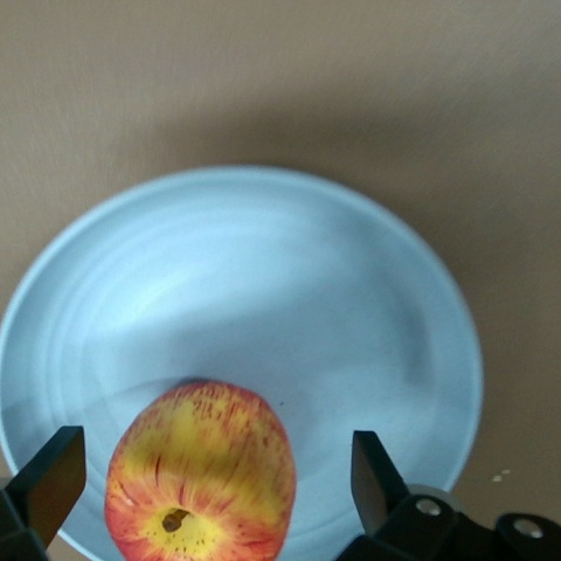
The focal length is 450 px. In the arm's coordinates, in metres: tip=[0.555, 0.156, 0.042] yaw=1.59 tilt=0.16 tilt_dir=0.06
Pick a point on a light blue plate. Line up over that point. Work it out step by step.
Light blue plate: at (338, 292)
Going straight down, the gripper lands at: (219, 456)
Gap right in the picture ≈ 0.051 m
Gap up in the picture ≈ 0.048 m
Picture right, in the arm's axes = (cos(yaw), sin(yaw)) = (cos(1.59), sin(1.59)) = (-0.019, 1.000)
Picture up, in the arm's axes = (-sin(yaw), cos(yaw)) = (-1.000, -0.019)
Move = gap right × picture right + gap up × picture up = 0.051 × (-0.019, 1.000) + 0.048 × (-1.000, -0.019) = (-0.049, 0.050) m
New position = tip + move = (0.555, 0.156) + (-0.049, 0.050) = (0.506, 0.206) m
Distance to move = √((-0.049)² + 0.050²) = 0.070 m
Lined up before the move (within 0.02 m)? 0.070 ≥ 0.02, so no
